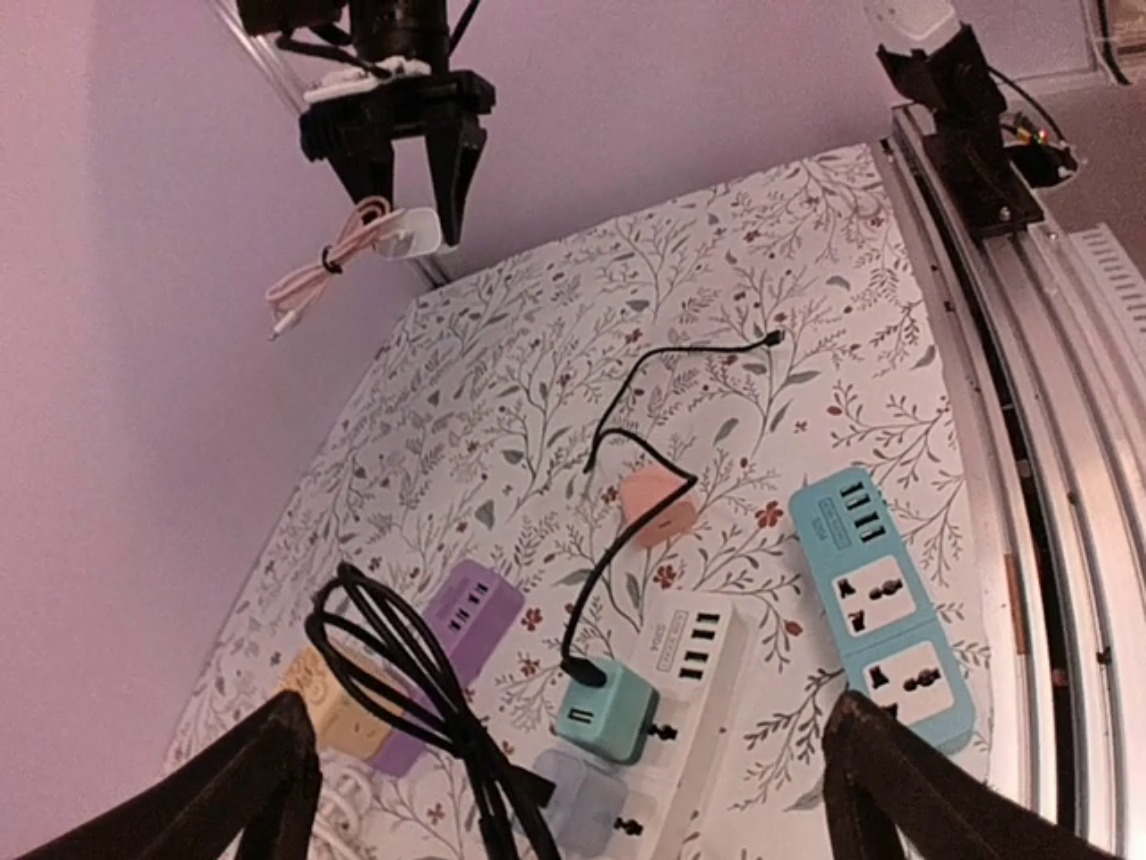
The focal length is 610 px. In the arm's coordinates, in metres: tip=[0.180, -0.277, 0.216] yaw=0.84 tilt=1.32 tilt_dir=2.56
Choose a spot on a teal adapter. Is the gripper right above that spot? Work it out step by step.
Teal adapter: pixel (606, 717)
Spot straight below the gripper: (798, 848)
Error right in the picture ≈ -0.062 m
Error up in the picture ≈ 0.061 m
Picture right, in the arm's axes = (cos(yaw), sin(yaw)) = (cos(0.84), sin(0.84)) = (0.667, 0.745)
Picture up, in the arm's axes = (-sin(yaw), cos(yaw)) = (-0.745, 0.667)
Move = error right * picture right + error up * picture up = -0.062 * (0.667, 0.745) + 0.061 * (-0.745, 0.667) = (-0.087, -0.006) m
New position = tip + move = (0.180, -0.277) + (-0.087, -0.006) = (0.093, -0.283) m
Distance to move = sqrt((-0.087)^2 + (-0.006)^2) = 0.087 m
Lined up (within 0.02 m)? 0.087 >= 0.02, so no
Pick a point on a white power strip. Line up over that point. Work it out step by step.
White power strip: pixel (690, 645)
Spot straight below the gripper: (798, 848)
Error right in the picture ≈ -0.034 m
Error up in the picture ≈ 0.108 m
Picture right, in the arm's axes = (cos(yaw), sin(yaw)) = (cos(0.84), sin(0.84)) = (0.667, 0.745)
Picture up, in the arm's axes = (-sin(yaw), cos(yaw)) = (-0.745, 0.667)
Move = error right * picture right + error up * picture up = -0.034 * (0.667, 0.745) + 0.108 * (-0.745, 0.667) = (-0.103, 0.047) m
New position = tip + move = (0.180, -0.277) + (-0.103, 0.047) = (0.077, -0.230) m
Distance to move = sqrt((-0.103)^2 + 0.047^2) = 0.113 m
Lined up to begin with (within 0.02 m)? 0.113 >= 0.02, so no
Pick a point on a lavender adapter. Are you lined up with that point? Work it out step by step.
Lavender adapter: pixel (471, 613)
Spot straight below the gripper: (798, 848)
Error right in the picture ≈ -0.176 m
Error up in the picture ≈ 0.168 m
Picture right, in the arm's axes = (cos(yaw), sin(yaw)) = (cos(0.84), sin(0.84)) = (0.667, 0.745)
Picture up, in the arm's axes = (-sin(yaw), cos(yaw)) = (-0.745, 0.667)
Move = error right * picture right + error up * picture up = -0.176 * (0.667, 0.745) + 0.168 * (-0.745, 0.667) = (-0.243, -0.019) m
New position = tip + move = (0.180, -0.277) + (-0.243, -0.019) = (-0.063, -0.296) m
Distance to move = sqrt((-0.243)^2 + (-0.019)^2) = 0.244 m
Lined up (within 0.02 m)? 0.244 >= 0.02, so no
